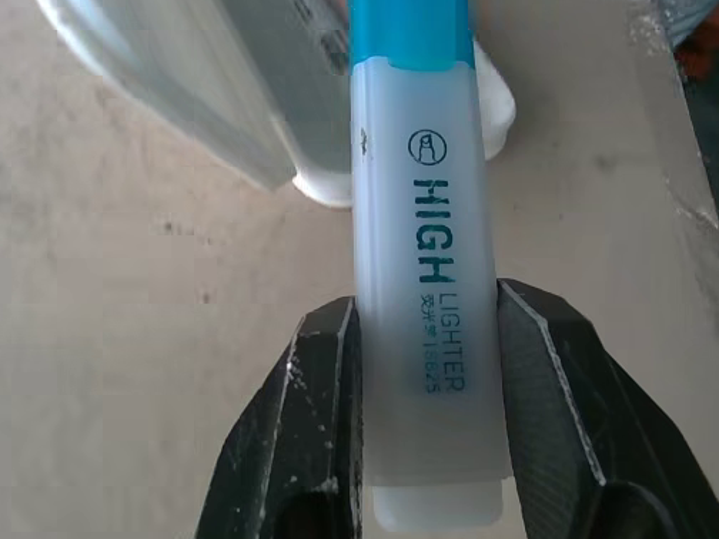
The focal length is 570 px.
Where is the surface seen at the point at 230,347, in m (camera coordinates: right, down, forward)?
(-0.035, 0.021, 0.155)

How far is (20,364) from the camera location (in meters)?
0.140

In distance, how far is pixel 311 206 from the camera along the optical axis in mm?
181

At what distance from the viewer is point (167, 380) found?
0.482 feet

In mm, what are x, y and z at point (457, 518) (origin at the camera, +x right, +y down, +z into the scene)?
(16, 41, 90)

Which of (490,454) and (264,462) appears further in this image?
(490,454)

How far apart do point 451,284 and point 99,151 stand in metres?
0.129

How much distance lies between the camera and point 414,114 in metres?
0.105

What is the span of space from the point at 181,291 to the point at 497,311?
0.096 metres

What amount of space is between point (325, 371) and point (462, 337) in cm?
3.1

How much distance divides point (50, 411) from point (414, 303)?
9.8cm

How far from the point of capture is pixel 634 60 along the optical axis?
0.245m

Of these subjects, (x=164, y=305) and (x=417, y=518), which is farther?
(x=164, y=305)

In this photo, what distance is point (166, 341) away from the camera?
15.2 cm

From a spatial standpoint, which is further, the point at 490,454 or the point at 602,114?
the point at 602,114

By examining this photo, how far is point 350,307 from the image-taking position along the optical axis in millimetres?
96

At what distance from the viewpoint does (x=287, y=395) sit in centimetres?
6.9

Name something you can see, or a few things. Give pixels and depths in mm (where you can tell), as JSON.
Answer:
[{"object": "white pencil case", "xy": [163, 67]}, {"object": "tan table", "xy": [79, 368], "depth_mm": 143}, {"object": "highlighter", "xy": [420, 265], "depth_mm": 97}, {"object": "marker", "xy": [303, 3], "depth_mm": 208}]
